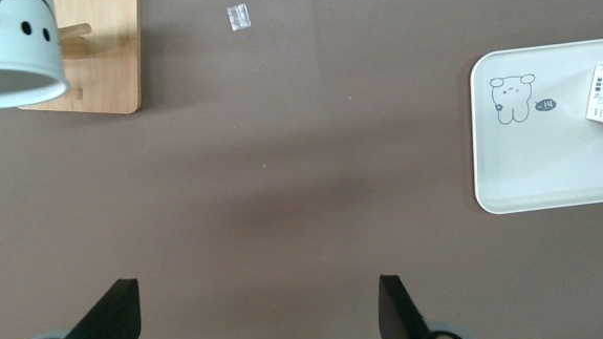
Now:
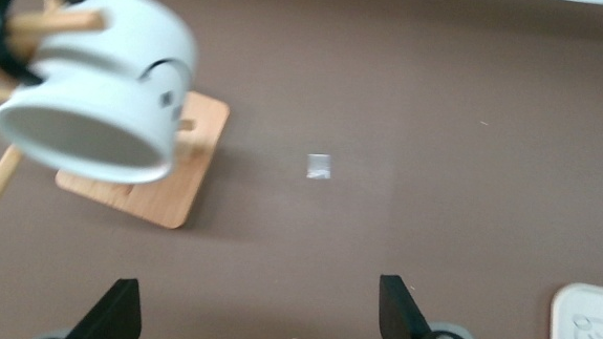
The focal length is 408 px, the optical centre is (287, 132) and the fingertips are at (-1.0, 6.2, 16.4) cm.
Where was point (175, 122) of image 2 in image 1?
[52, 41]
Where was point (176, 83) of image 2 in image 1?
[28, 10]
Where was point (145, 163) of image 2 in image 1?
[47, 84]
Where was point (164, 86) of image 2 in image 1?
[17, 18]
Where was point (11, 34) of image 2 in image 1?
out of view
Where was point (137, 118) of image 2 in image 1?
[7, 56]
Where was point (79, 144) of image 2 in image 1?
out of view
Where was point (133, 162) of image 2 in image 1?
[40, 83]
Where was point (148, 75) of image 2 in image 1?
out of view
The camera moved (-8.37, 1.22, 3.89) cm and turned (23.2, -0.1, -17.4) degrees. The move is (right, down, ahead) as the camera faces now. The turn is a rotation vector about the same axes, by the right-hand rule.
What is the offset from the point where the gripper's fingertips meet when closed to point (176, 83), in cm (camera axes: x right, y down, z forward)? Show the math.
Same point in image 1: (28, 10)
Lens distortion: small
Without the rotation = (28, 10) rotated by (-23.2, 0.1, 17.4) degrees = (68, 110)
Shift in x = 68 - 176 = -108 px
Pixels from centre = 68 - 287 = -219 px
Depth = (focal length · move right - pixels from centre · move ahead) / shift = (408 · (-8.37) - (-219) · 3.89) / (-108) = (-3414.96 - (-851.91)) / (-108) = -2563.05 / (-108) = 23.7 cm
Right of the camera = (x - centre x) · depth / focal length = (176 - 287) · 23.7 / 408 = -6.4 cm
Down from the camera = (y - centre y) · depth / focal length = (83 - 132) · 23.7 / 408 = -2.8 cm
Offset = (right, down, depth) - fingertips = (-6.4, -2.8, 23.7) - (-1.0, 6.2, 16.4) = (-5.4, -9.0, 7.3) cm
Between the fingers? no
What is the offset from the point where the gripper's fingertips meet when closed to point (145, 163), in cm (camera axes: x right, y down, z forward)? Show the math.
Same point in image 1: (47, 84)
Lens distortion: small
Without the rotation = (47, 84) rotated by (-23.2, 0.1, 17.4) degrees = (48, 179)
Shift in x = 48 - 145 = -97 px
Pixels from centre = 48 - 287 = -239 px
Depth = (focal length · move right - pixels from centre · move ahead) / shift = (408 · (-8.37) - (-239) · 3.89) / (-97) = (-3414.96 - (-929.71)) / (-97) = -2485.25 / (-97) = 25.6 cm
Right of the camera = (x - centre x) · depth / focal length = (145 - 287) · 25.6 / 408 = -8.9 cm
Down from the camera = (y - centre y) · depth / focal length = (163 - 132) · 25.6 / 408 = 1.9 cm
Offset = (right, down, depth) - fingertips = (-8.9, 1.9, 25.6) - (-1.0, 6.2, 16.4) = (-7.9, -4.3, 9.2) cm
Between the fingers? no
